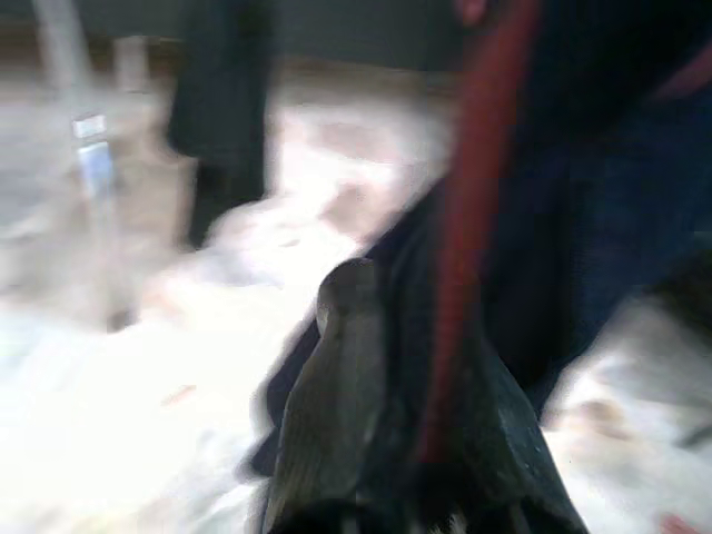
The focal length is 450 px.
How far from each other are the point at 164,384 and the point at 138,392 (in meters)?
0.042

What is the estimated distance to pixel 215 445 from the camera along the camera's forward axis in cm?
74.2

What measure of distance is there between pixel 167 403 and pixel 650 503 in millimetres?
929

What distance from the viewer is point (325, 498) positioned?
2.74 inches

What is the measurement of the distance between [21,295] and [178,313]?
0.891ft

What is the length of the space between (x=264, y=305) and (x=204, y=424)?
0.271 m

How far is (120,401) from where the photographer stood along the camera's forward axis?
74.6 cm

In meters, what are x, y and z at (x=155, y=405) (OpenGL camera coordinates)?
(-0.343, -0.226, -0.756)

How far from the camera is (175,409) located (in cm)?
76.1

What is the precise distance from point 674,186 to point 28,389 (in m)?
0.892

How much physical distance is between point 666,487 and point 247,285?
0.955 meters

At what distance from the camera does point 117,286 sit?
0.798m

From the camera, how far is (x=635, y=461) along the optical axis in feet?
3.034

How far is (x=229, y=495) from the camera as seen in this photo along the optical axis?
70.3 centimetres

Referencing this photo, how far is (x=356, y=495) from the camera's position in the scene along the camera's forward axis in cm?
6.8

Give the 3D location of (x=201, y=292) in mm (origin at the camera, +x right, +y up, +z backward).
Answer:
(-319, -40, -917)

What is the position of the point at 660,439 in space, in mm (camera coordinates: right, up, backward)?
(669, -369, -982)

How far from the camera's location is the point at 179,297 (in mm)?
894
